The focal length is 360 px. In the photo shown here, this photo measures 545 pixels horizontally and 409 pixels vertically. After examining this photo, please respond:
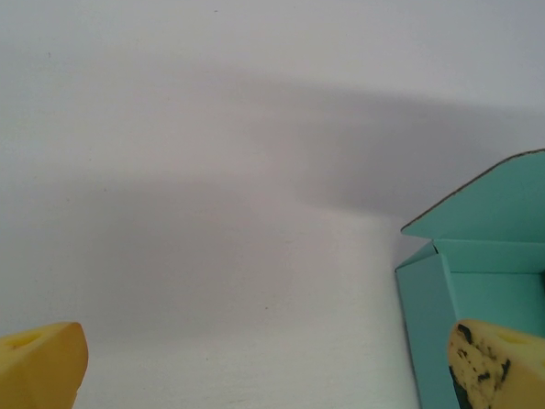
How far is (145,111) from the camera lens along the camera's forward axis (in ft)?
0.80

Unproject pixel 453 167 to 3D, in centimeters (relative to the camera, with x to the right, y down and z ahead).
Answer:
(15.1, -3.1, 30.3)

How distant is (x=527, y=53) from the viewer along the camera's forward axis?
41.0cm

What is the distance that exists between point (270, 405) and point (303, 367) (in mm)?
27

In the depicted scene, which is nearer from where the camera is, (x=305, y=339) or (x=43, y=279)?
(x=43, y=279)

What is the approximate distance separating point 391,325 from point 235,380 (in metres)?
0.10

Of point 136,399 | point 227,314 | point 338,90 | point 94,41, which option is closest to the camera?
point 136,399

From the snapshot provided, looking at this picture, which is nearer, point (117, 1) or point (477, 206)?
point (477, 206)

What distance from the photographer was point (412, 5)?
38.6 centimetres

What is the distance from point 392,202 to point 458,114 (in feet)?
0.43

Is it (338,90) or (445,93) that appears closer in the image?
(338,90)

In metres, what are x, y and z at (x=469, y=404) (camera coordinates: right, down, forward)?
(0.048, 0.049, 0.087)

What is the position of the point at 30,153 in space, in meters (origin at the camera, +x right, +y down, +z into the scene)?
(-0.145, -0.030, 0.209)

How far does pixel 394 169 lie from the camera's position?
284mm

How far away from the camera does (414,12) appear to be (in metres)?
0.38

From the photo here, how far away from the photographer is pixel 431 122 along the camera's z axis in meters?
0.32

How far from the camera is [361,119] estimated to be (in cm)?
29.6

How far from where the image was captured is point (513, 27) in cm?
42.5

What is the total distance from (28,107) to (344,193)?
0.709 feet

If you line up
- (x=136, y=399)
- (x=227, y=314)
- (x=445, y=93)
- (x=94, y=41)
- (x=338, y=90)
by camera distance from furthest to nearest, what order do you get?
1. (x=445, y=93)
2. (x=338, y=90)
3. (x=94, y=41)
4. (x=227, y=314)
5. (x=136, y=399)

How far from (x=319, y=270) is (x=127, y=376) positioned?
4.92 inches

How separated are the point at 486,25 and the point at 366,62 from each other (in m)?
0.19

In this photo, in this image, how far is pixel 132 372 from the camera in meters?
0.18
